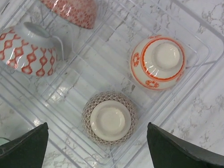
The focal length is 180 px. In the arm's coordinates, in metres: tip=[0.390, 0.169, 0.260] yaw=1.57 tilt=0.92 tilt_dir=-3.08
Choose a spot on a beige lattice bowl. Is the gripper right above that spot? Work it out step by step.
Beige lattice bowl: at (109, 118)
Going straight down, the gripper lands at: (104, 120)
Error right in the image ~ 0.009 m
Error up in the image ~ 0.003 m
Image right, in the arm's axes = (cos(yaw), sin(yaw)) = (cos(1.57), sin(1.57)) = (0.001, 1.000)
Image up, in the arm's axes = (-sin(yaw), cos(yaw)) = (-1.000, 0.001)
Move = error right * image right + error up * image up = 0.009 * (0.001, 1.000) + 0.003 * (-1.000, 0.001) = (-0.003, 0.009) m
New position = tip + move = (0.390, 0.169) + (-0.003, 0.009) = (0.387, 0.178) m
Length of the move = sqrt((-0.003)**2 + 0.009**2) = 0.009 m
Lined up (within 0.02 m)? 0.009 < 0.02, so yes
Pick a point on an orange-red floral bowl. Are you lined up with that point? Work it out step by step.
Orange-red floral bowl: at (158, 62)
Going straight down, the gripper lands at: (104, 120)
Error right in the image ~ 0.094 m
Error up in the image ~ 0.101 m
Image right, in the arm's axes = (cos(yaw), sin(yaw)) = (cos(1.57), sin(1.57)) = (0.001, 1.000)
Image up, in the arm's axes = (-sin(yaw), cos(yaw)) = (-1.000, 0.001)
Move = error right * image right + error up * image up = 0.094 * (0.001, 1.000) + 0.101 * (-1.000, 0.001) = (-0.101, 0.094) m
New position = tip + move = (0.390, 0.169) + (-0.101, 0.094) = (0.289, 0.263) m
Length of the move = sqrt((-0.101)**2 + 0.094**2) = 0.138 m
Lined up (within 0.02 m)? 0.138 >= 0.02, so no
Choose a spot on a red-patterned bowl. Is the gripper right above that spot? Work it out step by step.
Red-patterned bowl: at (71, 7)
Going straight down, the gripper lands at: (104, 120)
Error right in the image ~ -0.052 m
Error up in the image ~ 0.184 m
Image right, in the arm's axes = (cos(yaw), sin(yaw)) = (cos(1.57), sin(1.57)) = (0.001, 1.000)
Image up, in the arm's axes = (-sin(yaw), cos(yaw)) = (-1.000, 0.001)
Move = error right * image right + error up * image up = -0.052 * (0.001, 1.000) + 0.184 * (-1.000, 0.001) = (-0.184, -0.052) m
New position = tip + move = (0.390, 0.169) + (-0.184, -0.052) = (0.206, 0.117) m
Length of the move = sqrt((-0.184)**2 + (-0.052)**2) = 0.191 m
Lined up (within 0.02 m)? 0.191 >= 0.02, so no
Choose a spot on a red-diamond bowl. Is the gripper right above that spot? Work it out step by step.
Red-diamond bowl: at (26, 52)
Going straight down, the gripper lands at: (104, 120)
Error right in the image ~ -0.124 m
Error up in the image ~ 0.111 m
Image right, in the arm's axes = (cos(yaw), sin(yaw)) = (cos(1.57), sin(1.57)) = (0.001, 1.000)
Image up, in the arm's axes = (-sin(yaw), cos(yaw)) = (-1.000, 0.001)
Move = error right * image right + error up * image up = -0.124 * (0.001, 1.000) + 0.111 * (-1.000, 0.001) = (-0.111, -0.124) m
New position = tip + move = (0.390, 0.169) + (-0.111, -0.124) = (0.279, 0.045) m
Length of the move = sqrt((-0.111)**2 + (-0.124)**2) = 0.166 m
Lined up (within 0.02 m)? 0.166 >= 0.02, so no
